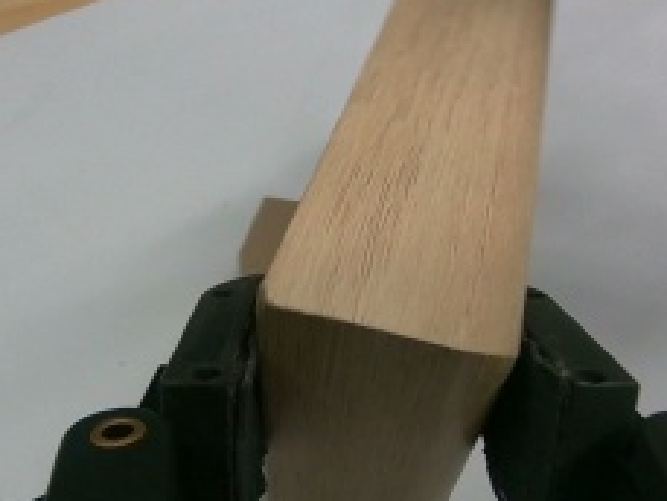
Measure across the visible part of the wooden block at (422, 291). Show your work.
Physical size ~ 3.2 cm
Edge pixels: (268, 277), (523, 301)
Apparent size = sqrt((523 - 268)**2 + (301 - 277)**2) = 256 px
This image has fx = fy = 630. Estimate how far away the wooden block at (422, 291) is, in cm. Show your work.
Depth = focal length * physical size / apparent size = 630 * 3.2 / 256 = 7.9 cm
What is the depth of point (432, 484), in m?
0.09
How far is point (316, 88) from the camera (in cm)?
31.4
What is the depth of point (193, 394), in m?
0.07
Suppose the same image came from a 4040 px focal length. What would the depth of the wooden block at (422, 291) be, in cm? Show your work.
Depth = focal length * physical size / apparent size = 4040 * 3.2 / 256 = 50.5 cm
